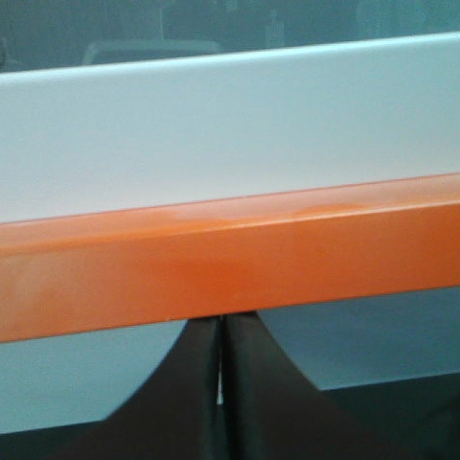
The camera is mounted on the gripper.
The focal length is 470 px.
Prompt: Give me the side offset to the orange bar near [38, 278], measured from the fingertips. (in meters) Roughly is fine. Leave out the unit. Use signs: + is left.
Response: 0.04

